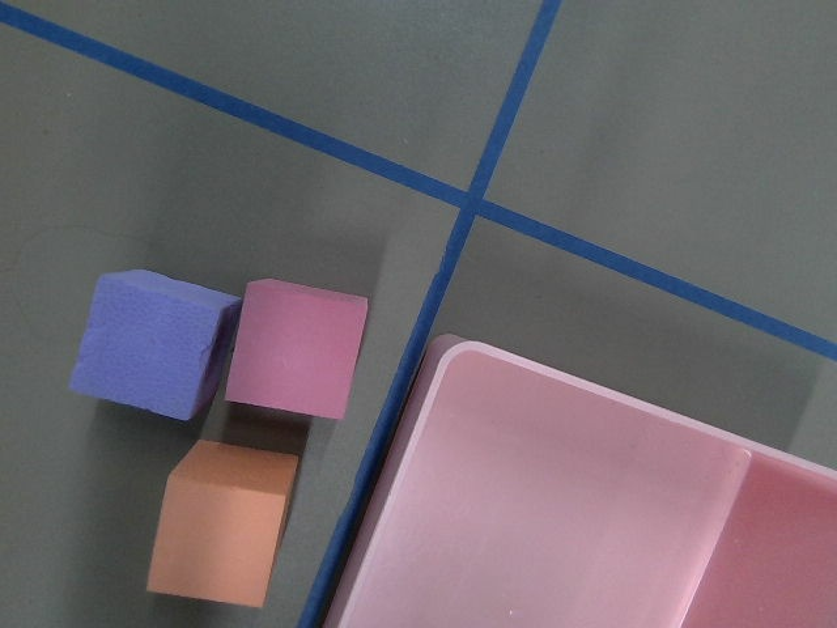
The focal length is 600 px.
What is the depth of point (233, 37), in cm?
33.4
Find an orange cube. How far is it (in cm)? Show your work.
Pixel: (228, 491)
Opposite edges: (207, 598), (237, 446)
Size in pixels = sqrt((237 - 207)^2 + (598 - 446)^2) = 155 px
Actual size: about 8.0 cm
Depth = focal length * actual size / size in pixels = 600 * 8.0 / 155 = 31.0 cm
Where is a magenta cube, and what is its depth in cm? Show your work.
Pixel: (301, 332)
Opposite edges: (239, 337), (355, 360)
Size in pixels = sqrt((355 - 239)^2 + (360 - 337)^2) = 118 px
Actual size: about 5.8 cm
Depth = focal length * actual size / size in pixels = 600 * 5.8 / 118 = 29.5 cm
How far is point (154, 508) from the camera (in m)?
0.358
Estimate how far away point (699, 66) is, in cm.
36.0
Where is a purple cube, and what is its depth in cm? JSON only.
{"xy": [158, 336], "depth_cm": 29.1}
